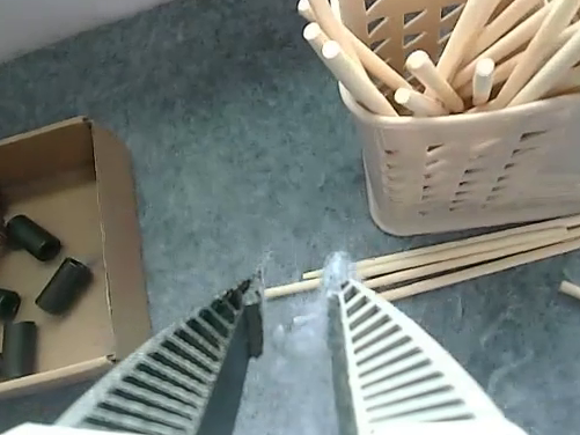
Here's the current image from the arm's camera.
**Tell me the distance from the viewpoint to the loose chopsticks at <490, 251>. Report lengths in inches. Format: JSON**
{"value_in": 11.5}

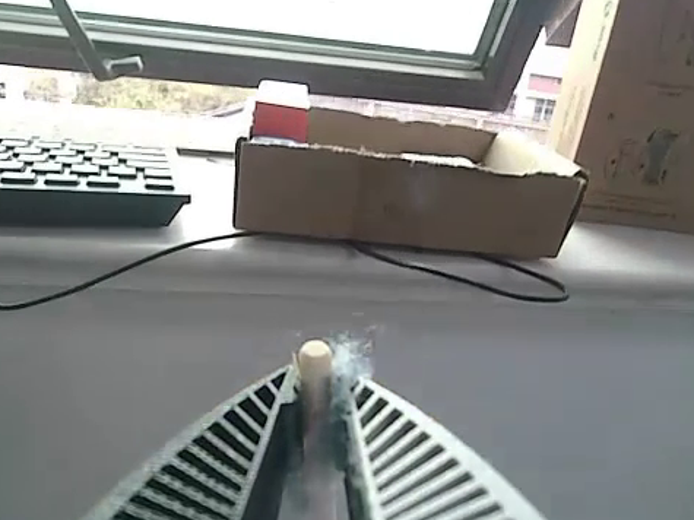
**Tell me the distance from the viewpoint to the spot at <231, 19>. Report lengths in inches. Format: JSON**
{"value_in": 28.1}

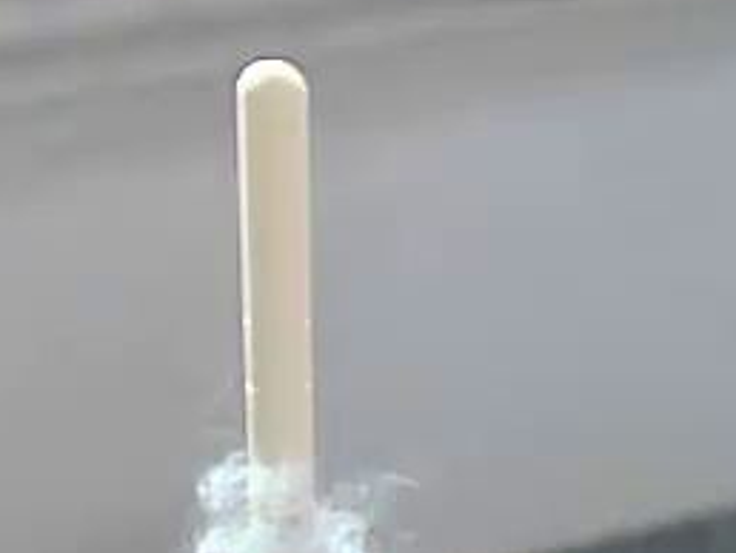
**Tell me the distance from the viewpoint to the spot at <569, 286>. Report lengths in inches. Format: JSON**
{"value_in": 18.3}

